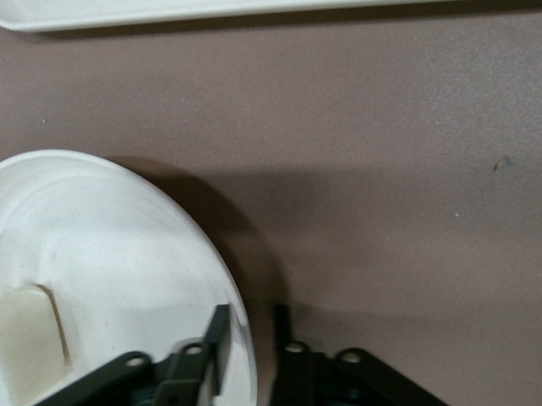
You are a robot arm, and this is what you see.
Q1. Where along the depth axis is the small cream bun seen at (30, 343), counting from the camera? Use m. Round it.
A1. About 0.17 m from the camera.

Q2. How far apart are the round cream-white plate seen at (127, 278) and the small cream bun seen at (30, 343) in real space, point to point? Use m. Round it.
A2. ~0.06 m

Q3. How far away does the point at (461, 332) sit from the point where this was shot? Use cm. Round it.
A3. Depth: 14 cm.

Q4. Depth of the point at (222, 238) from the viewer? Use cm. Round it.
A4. Close to 16 cm.

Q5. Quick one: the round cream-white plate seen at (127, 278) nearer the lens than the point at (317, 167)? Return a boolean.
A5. False

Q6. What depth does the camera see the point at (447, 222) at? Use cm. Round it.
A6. Close to 13 cm.

